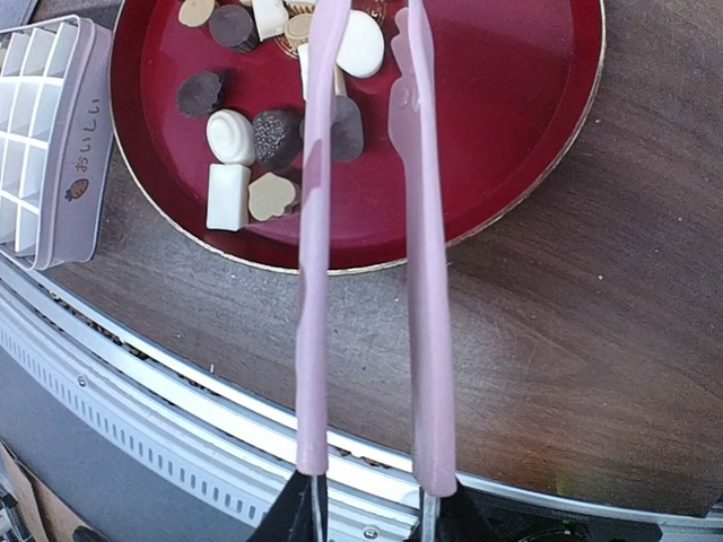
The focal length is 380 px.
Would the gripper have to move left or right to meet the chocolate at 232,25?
left
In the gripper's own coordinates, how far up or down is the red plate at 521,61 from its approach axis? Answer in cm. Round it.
up 12 cm
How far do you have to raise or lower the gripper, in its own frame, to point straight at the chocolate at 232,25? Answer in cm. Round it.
up 14 cm
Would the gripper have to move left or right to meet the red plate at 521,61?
right
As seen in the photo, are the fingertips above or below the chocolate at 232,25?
below
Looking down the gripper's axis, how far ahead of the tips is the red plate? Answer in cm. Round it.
14 cm
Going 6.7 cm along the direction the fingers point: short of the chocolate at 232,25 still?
yep
